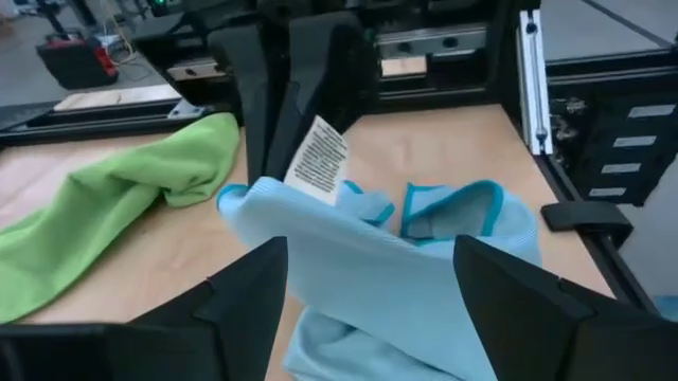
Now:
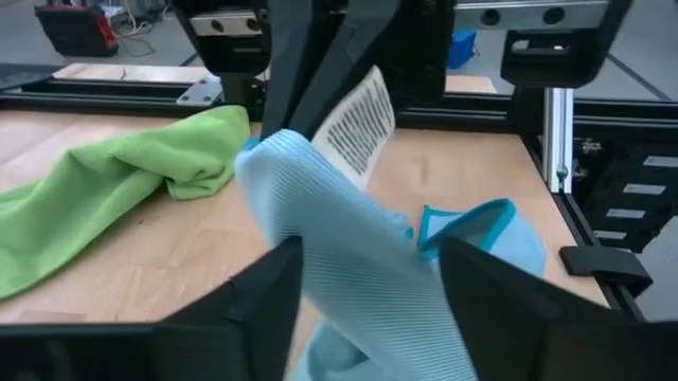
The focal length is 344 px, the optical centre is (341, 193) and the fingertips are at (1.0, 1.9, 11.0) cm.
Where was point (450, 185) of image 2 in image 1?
[433, 160]
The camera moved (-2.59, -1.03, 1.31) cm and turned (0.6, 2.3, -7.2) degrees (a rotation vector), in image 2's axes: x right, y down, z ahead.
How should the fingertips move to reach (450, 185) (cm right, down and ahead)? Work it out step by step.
In image 1: (433, 160)
Lens distortion: small
Without the rotation = (433, 160) rotated by (-0.6, -2.3, 7.2) degrees = (421, 175)
Shift in x = 421 - 450 = -29 px
Pixels from centre = 421 - 341 = 80 px
Depth = (focal length * move right - pixels from centre * move ahead) / shift = (344 * (-2.59) - 80 * 1.31) / (-29) = (-890.96 - 104.8) / (-29) = -995.76 / (-29) = 34.3 cm
Right of the camera = (x - centre x) * depth / focal length = (450 - 341) * 34.3 / 344 = 10.9 cm
Down from the camera = (y - centre y) * depth / focal length = (185 - 193) * 34.3 / 344 = -0.8 cm
From the fingertips = (right, down, depth) - fingertips = (10.9, -0.8, 34.3) - (1.0, 1.9, 11.0) = (9.9, -2.7, 23.3) cm
Would closing now pinch that exact spot? no
